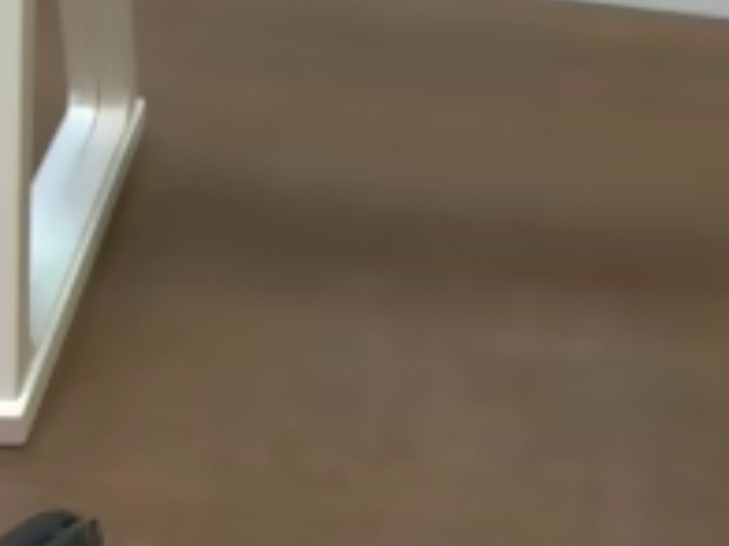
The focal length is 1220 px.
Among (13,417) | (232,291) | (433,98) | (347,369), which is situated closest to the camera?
(13,417)

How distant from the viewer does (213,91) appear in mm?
511

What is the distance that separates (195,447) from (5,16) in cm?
12.6

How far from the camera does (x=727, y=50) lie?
23.34 inches

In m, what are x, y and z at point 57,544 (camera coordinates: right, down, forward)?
(-0.024, 0.021, 0.104)

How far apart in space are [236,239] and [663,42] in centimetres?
26.9

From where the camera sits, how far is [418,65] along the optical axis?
54.6 centimetres

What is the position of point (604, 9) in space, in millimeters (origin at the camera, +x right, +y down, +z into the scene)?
(125, -137, 616)

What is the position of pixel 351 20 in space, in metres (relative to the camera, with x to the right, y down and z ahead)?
(-0.005, -0.120, 0.578)

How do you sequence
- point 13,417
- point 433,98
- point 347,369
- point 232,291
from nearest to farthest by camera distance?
1. point 13,417
2. point 347,369
3. point 232,291
4. point 433,98

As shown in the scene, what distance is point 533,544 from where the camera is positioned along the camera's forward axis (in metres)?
0.331

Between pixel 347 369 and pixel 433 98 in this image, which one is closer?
pixel 347 369

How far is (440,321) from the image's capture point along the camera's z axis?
404 millimetres

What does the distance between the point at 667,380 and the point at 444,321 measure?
0.075m

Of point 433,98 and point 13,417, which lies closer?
point 13,417

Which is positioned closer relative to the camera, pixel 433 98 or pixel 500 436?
pixel 500 436

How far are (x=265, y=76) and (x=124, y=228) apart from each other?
12.4 cm

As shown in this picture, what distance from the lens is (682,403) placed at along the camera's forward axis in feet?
1.244

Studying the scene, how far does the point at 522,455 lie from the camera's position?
1.169 ft

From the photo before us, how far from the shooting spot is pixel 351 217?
0.447 metres

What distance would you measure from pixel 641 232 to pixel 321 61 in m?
0.170

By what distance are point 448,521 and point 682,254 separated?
16.1 centimetres

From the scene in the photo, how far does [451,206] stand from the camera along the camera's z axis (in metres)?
0.457
